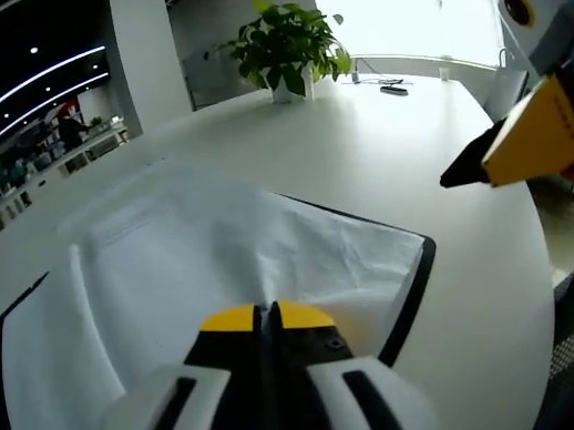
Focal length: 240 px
point (x=338, y=201) or point (x=223, y=111) farther away: Point (x=223, y=111)
3D dist point (x=223, y=111) to point (x=410, y=201): 79.2 cm
point (x=94, y=260) depth (from camera): 16.6 cm
farther from lens, point (x=274, y=54) or point (x=195, y=248): Point (x=274, y=54)
point (x=430, y=232) or point (x=410, y=201) farther away: Point (x=410, y=201)
3D distance between point (x=94, y=260) and point (x=338, y=201): 24.2 cm
straight-line distance point (x=430, y=232) to point (x=274, y=54): 62.5 cm
